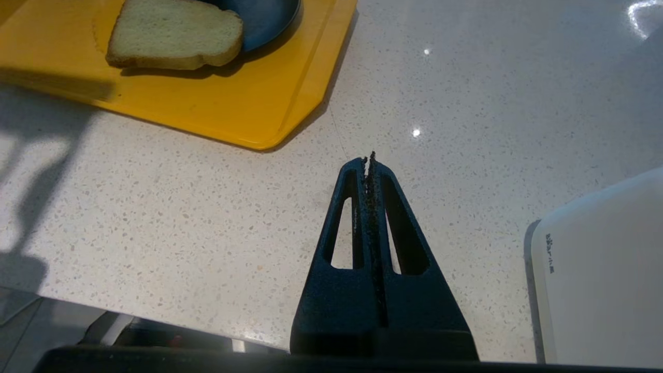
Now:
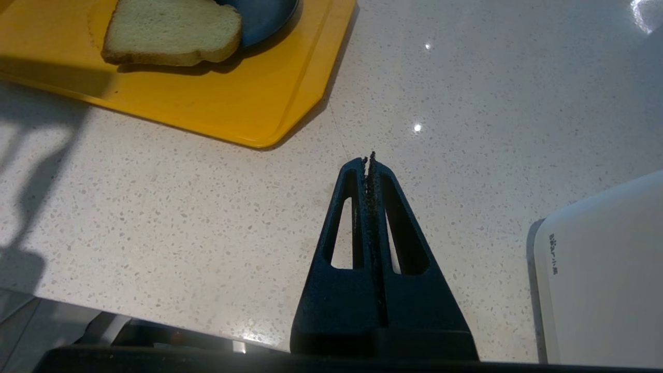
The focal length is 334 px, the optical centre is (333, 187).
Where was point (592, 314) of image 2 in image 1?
[588, 311]
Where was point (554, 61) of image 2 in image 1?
[550, 65]
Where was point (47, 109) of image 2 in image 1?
[52, 112]
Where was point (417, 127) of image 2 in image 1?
[416, 129]
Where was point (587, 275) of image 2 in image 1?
[582, 274]
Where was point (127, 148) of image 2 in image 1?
[130, 150]
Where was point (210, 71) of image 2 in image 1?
[212, 75]
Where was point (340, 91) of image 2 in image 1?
[339, 95]
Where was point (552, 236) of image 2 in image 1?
[548, 236]
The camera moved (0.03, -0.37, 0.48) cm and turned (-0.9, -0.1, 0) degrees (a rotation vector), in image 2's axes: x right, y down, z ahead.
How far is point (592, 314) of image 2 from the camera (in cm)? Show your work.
Same point in image 1: (588, 311)
Lens distortion: small
Without the rotation = (588, 311) rotated by (0.9, 0.1, 0) degrees = (587, 305)
Disparity in y = 305 - 314 = -9 px, too small to triangulate
Estimated depth ≈ 23.5 cm
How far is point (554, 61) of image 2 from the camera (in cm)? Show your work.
Same point in image 1: (550, 65)
Lens distortion: small
Without the rotation = (550, 65) rotated by (0.9, 0.1, 0) degrees = (552, 59)
Disparity in x = 552 - 554 = -2 px, too small to triangulate
Estimated depth ≈ 39.5 cm
